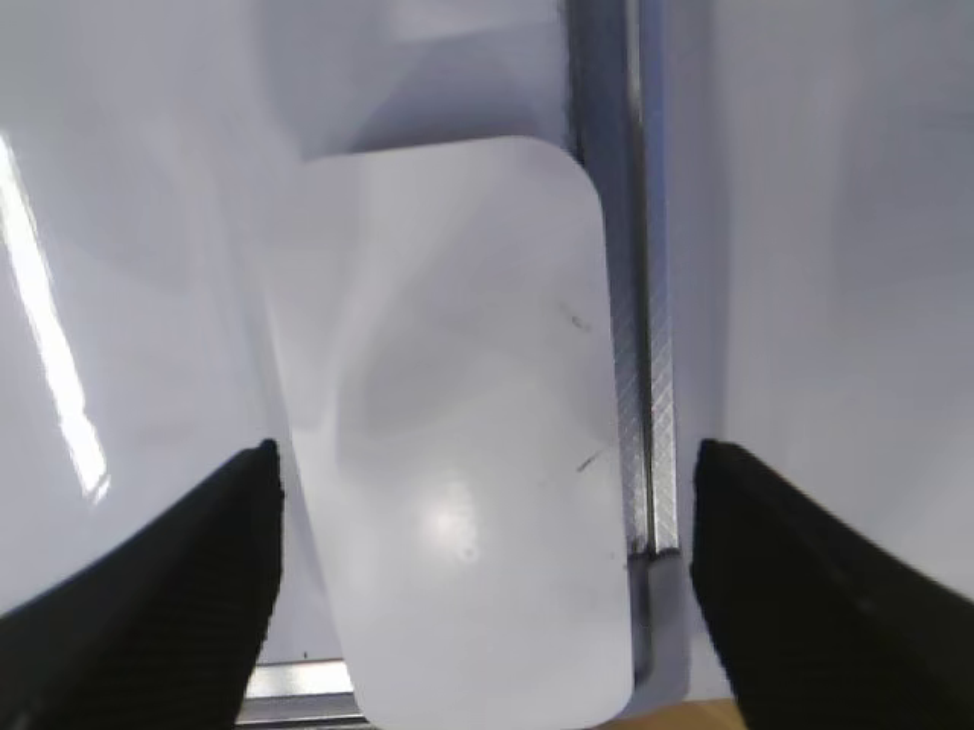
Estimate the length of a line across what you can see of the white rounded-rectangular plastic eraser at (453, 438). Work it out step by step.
Actual size ≈ 6.0 cm
Opposite edges: (296, 450), (615, 427)
Size in the image = √((615 − 296)² + (450 − 427)²) = 320 px
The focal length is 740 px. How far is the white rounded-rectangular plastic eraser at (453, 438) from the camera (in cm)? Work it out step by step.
Depth = focal length × actual size / size in the image = 740 × 6.0 / 320 = 13.9 cm
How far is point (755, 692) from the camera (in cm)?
9.7
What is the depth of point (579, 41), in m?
0.145
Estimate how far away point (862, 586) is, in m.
0.079
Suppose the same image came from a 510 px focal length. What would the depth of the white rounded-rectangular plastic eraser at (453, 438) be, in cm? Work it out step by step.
Depth = focal length × actual size / size in the image = 510 × 6.0 / 320 = 9.6 cm
